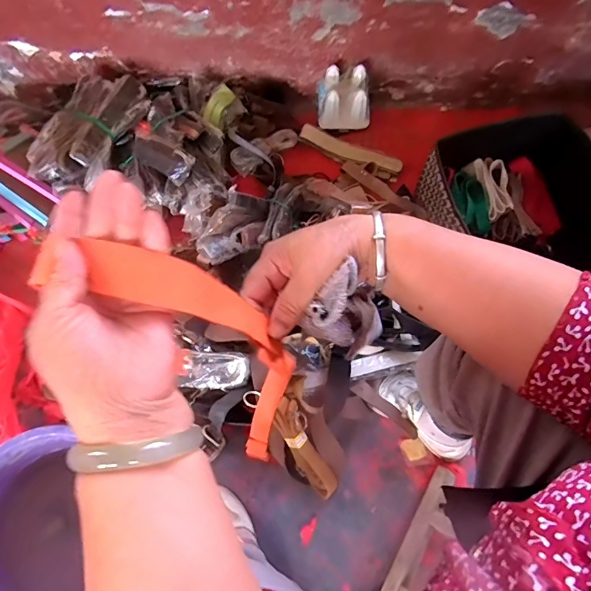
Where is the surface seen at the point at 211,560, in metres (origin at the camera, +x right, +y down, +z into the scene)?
(-0.048, 0.149, 0.233)

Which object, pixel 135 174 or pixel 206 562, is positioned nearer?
pixel 206 562

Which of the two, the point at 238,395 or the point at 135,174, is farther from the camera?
the point at 135,174

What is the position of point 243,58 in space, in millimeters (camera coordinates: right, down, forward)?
(-123, -566, 985)

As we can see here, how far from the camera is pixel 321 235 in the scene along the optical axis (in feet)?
1.006

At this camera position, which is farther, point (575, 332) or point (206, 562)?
point (575, 332)

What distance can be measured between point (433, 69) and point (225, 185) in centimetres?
58.9

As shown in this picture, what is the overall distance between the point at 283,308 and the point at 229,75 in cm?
91.5

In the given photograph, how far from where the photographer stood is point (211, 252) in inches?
26.96

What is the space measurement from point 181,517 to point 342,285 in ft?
0.579

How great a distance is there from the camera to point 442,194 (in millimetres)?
768

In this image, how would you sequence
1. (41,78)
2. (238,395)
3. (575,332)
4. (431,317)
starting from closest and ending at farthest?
(575,332)
(431,317)
(238,395)
(41,78)

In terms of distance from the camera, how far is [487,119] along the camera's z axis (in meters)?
1.042

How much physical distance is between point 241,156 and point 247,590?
0.869m

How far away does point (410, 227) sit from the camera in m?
0.314

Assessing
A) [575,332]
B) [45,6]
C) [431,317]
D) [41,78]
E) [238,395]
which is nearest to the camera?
[575,332]

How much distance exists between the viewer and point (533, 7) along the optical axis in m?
0.876

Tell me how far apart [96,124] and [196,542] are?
87.3cm

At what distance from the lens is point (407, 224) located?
31.5cm

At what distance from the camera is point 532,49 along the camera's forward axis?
987mm

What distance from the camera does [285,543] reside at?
0.703 metres

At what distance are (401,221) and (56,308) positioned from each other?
0.239m

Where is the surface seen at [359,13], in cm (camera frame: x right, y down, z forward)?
(13.6, -59.8, 87.5)
